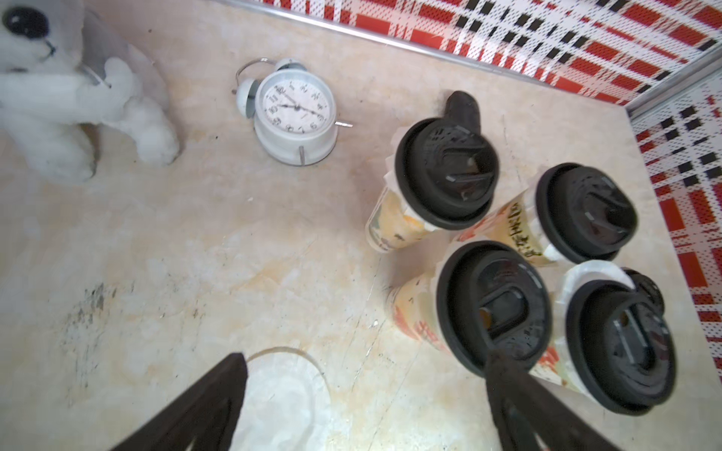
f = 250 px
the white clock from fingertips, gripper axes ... Left 9.2 centimeters, up 5.6 centimeters and forward 30.0 centimeters
